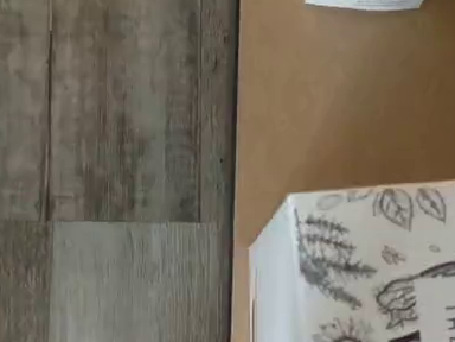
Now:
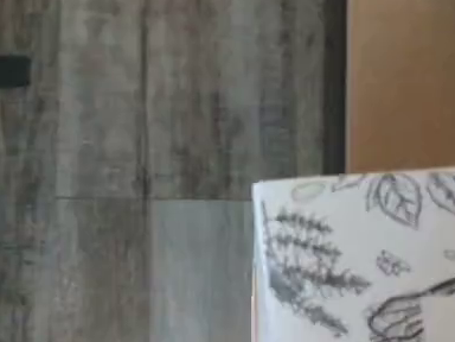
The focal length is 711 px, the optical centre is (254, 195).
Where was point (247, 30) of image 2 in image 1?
[153, 55]
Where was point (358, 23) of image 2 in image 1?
[247, 48]
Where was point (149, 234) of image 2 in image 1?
[51, 256]
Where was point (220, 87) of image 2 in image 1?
[126, 110]
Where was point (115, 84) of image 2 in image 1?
[20, 107]
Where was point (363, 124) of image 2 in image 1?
[251, 146]
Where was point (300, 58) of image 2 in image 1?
[206, 83]
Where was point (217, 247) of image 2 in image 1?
[119, 269]
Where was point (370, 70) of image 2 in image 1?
[258, 94]
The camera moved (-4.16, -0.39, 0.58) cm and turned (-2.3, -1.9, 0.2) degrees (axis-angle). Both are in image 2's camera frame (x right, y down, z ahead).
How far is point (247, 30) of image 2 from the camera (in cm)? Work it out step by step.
In image 1: (153, 55)
Lens distortion: small
Corrected for the turn = (153, 55) rotated by (2.3, 1.9, -0.2) degrees = (176, 26)
Shift in x = 176 - 247 = -71 px
Pixels from centre = 176 - 254 = -78 px
Depth = (focal length * move right - pixels from centre * move ahead) / shift = (711 * (-4.16) - (-78) * 0.58) / (-71) = (-2957.76 - (-45.24)) / (-71) = -2912.52 / (-71) = 41.0 cm
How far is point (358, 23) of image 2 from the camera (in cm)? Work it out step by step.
In image 1: (247, 48)
Lens distortion: small
Corrected for the turn = (247, 48) rotated by (2.3, 1.9, -0.2) degrees = (270, 18)
Shift in x = 270 - 358 = -88 px
Pixels from centre = 270 - 254 = 16 px
Depth = (focal length * move right - pixels from centre * move ahead) / shift = (711 * (-4.16) - 16 * 0.58) / (-88) = (-2957.76 - 9.28) / (-88) = -2967.04 / (-88) = 33.7 cm
